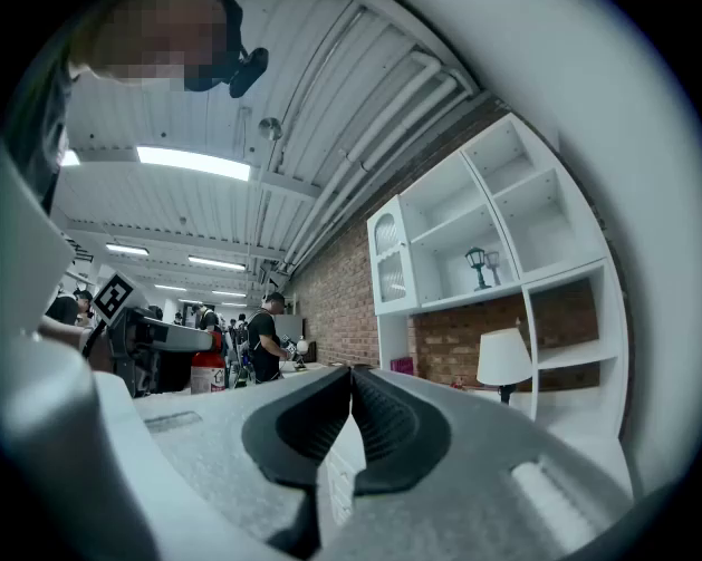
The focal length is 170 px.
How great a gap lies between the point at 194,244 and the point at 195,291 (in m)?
2.091

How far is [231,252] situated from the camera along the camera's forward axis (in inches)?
123.67

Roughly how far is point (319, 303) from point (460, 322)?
79.51 inches

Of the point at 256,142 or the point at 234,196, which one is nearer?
the point at 256,142

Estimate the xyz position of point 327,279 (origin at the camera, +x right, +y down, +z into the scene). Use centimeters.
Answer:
(-33.6, -1.6, 240.7)

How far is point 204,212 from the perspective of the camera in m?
2.185

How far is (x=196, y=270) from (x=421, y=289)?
5.381 metres

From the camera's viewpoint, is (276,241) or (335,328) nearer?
(335,328)

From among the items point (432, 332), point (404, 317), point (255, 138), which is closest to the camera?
point (432, 332)

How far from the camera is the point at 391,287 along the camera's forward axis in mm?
889

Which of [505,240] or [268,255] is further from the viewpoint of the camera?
[268,255]

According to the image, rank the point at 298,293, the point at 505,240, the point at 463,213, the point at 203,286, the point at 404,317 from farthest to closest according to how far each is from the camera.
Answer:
the point at 203,286 → the point at 298,293 → the point at 404,317 → the point at 463,213 → the point at 505,240

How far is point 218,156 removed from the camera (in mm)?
1078

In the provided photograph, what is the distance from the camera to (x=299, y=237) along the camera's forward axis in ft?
7.852

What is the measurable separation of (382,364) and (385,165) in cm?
157.4

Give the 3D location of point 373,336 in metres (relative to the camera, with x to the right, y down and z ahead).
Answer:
(0.194, 0.487, 1.426)

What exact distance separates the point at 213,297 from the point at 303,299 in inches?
121.82

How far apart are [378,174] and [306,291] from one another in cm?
241.6

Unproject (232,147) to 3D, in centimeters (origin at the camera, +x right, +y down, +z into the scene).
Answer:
(-125.2, -140.9, 130.0)

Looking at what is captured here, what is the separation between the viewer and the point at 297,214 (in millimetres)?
2529

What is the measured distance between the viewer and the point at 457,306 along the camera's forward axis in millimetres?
782

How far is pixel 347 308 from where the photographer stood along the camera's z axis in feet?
6.062

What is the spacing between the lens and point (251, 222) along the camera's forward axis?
2.612 m
